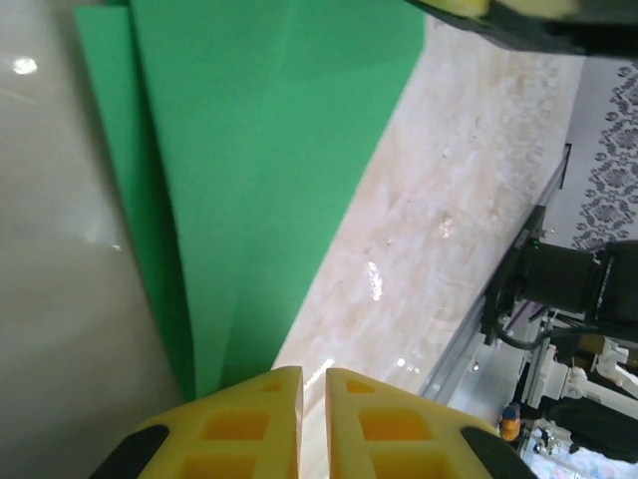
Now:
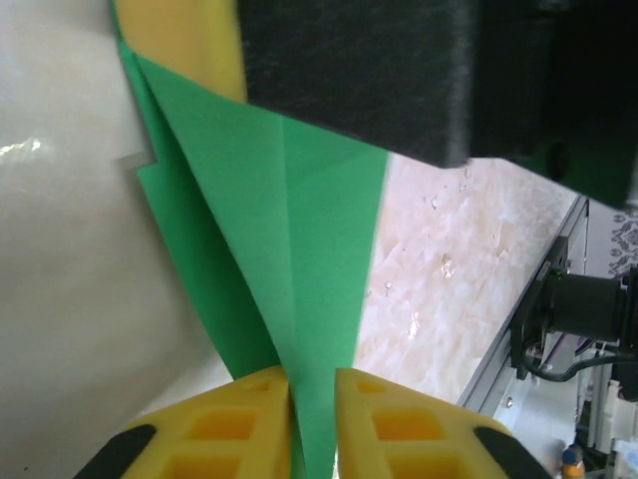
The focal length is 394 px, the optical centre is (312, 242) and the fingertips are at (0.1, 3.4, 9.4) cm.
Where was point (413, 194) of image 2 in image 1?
[426, 137]
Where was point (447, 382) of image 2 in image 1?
[427, 349]
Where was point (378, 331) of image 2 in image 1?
[373, 293]
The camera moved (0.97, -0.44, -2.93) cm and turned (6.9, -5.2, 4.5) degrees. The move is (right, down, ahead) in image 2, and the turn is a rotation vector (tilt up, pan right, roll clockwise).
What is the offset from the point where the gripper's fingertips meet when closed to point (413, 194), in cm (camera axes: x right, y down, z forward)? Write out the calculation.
Match in image 1: (426, 137)
Lens distortion: small
With the camera's turn undone = (426, 137) rotated by (-6.9, 5.2, -4.5) degrees = (455, 174)
Shift in x = 455 − 413 = 42 px
Pixels from centre = 455 − 312 = 143 px
Depth = (focal length × move right − pixels from centre × move ahead) ÷ shift = (394 × 0.97 − 143 × (-2.93)) ÷ 42 = (382.18 − (-418.99)) ÷ 42 = 801.17 ÷ 42 = 19.1 cm
Right of the camera = (x − centre x) × depth ÷ focal length = (413 − 312) × 19.1 ÷ 394 = 4.9 cm
Down from the camera = (y − centre y) × depth ÷ focal length = (194 − 242) × 19.1 ÷ 394 = -2.3 cm
From the fingertips = (right, down, depth) − fingertips = (4.9, -2.3, 19.1) − (0.1, 3.4, 9.4) = (4.8, -5.7, 9.7) cm
Would closing now pinch that exact spot? no
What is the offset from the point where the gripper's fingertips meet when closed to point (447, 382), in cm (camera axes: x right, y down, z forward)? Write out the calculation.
Match in image 1: (427, 349)
Lens distortion: small
With the camera's turn undone = (427, 349) rotated by (-6.9, 5.2, -4.5) degrees = (483, 395)
Shift in x = 483 − 447 = 36 px
Pixels from centre = 483 − 312 = 171 px
Depth = (focal length × move right − pixels from centre × move ahead) ÷ shift = (394 × 0.97 − 171 × (-2.93)) ÷ 36 = (382.18 − (-501.03)) ÷ 36 = 883.21 ÷ 36 = 24.5 cm
Right of the camera = (x − centre x) × depth ÷ focal length = (447 − 312) × 24.5 ÷ 394 = 8.4 cm
Down from the camera = (y − centre y) × depth ÷ focal length = (382 − 242) × 24.5 ÷ 394 = 8.7 cm
From the fingertips = (right, down, depth) − fingertips = (8.4, 8.7, 24.5) − (0.1, 3.4, 9.4) = (8.3, 5.3, 15.1) cm
Would closing now pinch that exact spot? no
